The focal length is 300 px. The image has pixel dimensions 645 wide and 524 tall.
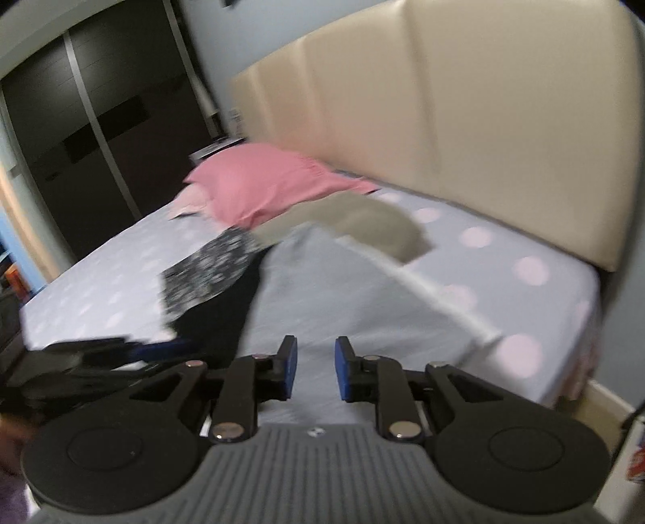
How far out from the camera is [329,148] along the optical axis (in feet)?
3.28

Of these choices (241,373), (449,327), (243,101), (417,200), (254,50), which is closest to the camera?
(241,373)

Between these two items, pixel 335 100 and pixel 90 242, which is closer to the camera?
pixel 335 100

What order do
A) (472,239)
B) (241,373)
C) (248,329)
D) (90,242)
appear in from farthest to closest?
(90,242), (472,239), (248,329), (241,373)

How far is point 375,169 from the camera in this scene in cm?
85.8

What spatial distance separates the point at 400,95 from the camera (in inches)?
24.11

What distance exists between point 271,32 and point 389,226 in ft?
3.56

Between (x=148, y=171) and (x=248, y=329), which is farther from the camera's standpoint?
(x=148, y=171)

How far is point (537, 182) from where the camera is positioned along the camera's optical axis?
0.44 meters

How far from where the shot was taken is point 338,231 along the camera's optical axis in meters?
0.61

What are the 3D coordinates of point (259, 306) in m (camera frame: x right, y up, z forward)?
(-0.054, -0.034, 0.293)

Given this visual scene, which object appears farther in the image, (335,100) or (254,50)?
(254,50)

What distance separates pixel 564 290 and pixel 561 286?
0.01m

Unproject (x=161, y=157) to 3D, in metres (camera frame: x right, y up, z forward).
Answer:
(-1.210, 0.905, 2.076)

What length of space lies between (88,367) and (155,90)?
2446 millimetres

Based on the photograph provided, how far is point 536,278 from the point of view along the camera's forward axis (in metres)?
0.45

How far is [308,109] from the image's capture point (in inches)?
38.23

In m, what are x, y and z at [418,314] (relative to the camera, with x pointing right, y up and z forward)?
(0.086, -0.035, 0.244)

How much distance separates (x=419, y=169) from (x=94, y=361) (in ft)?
2.49

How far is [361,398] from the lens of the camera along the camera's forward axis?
0.299 feet

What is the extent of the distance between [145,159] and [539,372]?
8.435 feet

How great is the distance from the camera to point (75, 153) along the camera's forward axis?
1682mm

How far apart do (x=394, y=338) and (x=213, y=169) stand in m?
1.01
